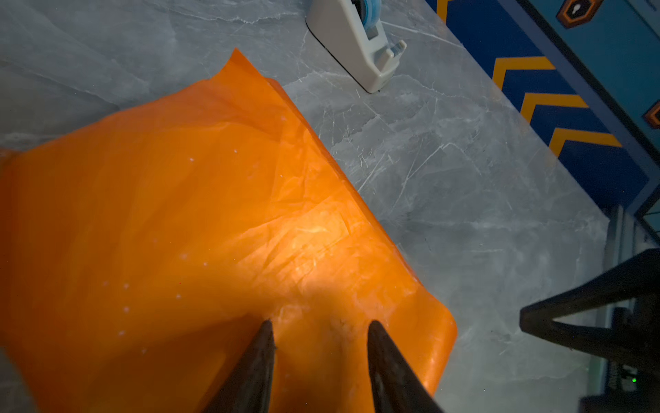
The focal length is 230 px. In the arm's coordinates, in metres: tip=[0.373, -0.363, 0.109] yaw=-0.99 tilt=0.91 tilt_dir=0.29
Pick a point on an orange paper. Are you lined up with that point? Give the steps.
Orange paper: pixel (186, 222)
Going straight down, the gripper lands at: (320, 332)
Gap right in the image ≈ -0.058 m
Gap up in the image ≈ 0.039 m
Image right, in the arm's axes = (cos(yaw), sin(yaw)) = (cos(-0.99), sin(-0.99)) = (0.549, -0.836)
Image up, in the arm's axes = (-sin(yaw), cos(yaw)) = (0.836, 0.549)
Move = gap right * image right + gap up * image up = -0.058 * (0.549, -0.836) + 0.039 * (0.836, 0.549) = (0.001, 0.070) m
Target = tip + move = (0.373, -0.363) + (0.001, 0.070) = (0.374, -0.293) m
Length of the move = sqrt(0.001^2 + 0.070^2) = 0.070 m
Lined up (within 0.02 m)? 0.070 >= 0.02, so no
